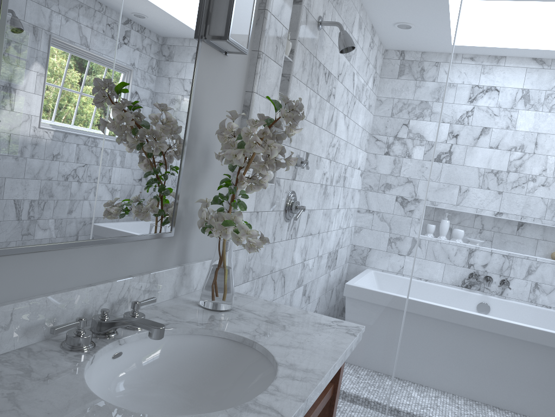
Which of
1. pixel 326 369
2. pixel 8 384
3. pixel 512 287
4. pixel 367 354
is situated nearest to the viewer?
pixel 8 384

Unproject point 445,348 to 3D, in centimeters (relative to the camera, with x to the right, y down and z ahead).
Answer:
(156, 130, 447)

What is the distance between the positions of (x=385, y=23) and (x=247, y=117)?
5.22m

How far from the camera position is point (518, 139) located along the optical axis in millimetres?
5763

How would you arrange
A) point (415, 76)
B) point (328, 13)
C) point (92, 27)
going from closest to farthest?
point (92, 27) → point (328, 13) → point (415, 76)

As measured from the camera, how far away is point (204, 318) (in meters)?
1.49

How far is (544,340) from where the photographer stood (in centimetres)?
422

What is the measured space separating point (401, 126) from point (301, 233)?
2.34 m

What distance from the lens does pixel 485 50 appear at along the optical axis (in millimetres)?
6213

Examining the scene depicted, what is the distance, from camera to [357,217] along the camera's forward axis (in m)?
6.16

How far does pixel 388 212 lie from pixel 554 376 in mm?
2536

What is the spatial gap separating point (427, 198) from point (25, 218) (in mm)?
5395

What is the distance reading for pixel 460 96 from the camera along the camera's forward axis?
20.4ft

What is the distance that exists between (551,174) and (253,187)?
5068mm

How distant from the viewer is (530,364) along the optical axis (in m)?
4.20

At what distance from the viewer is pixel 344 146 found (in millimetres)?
5902

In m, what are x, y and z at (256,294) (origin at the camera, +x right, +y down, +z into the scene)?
(-0.20, 0.81, 4.57)

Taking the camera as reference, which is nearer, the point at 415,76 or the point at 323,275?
the point at 323,275

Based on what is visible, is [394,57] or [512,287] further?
[394,57]

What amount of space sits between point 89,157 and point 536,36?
637cm

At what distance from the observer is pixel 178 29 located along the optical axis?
1.40 meters

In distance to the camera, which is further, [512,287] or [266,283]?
[512,287]

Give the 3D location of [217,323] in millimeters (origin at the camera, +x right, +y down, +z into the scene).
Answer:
(-184, 351, 1463)
